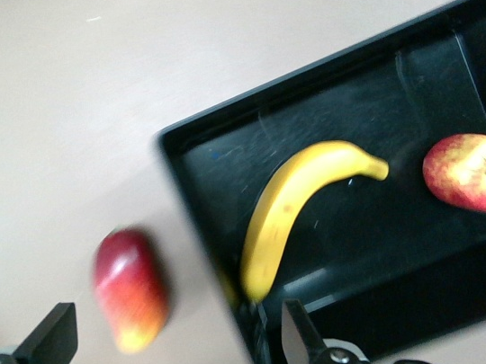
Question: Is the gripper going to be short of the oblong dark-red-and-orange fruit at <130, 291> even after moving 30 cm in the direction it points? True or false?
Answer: false

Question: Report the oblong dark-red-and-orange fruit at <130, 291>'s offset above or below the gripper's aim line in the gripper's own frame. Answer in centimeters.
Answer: Go 5.7 cm down.

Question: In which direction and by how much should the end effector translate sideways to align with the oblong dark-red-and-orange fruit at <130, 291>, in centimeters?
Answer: 5.8 cm left or so.

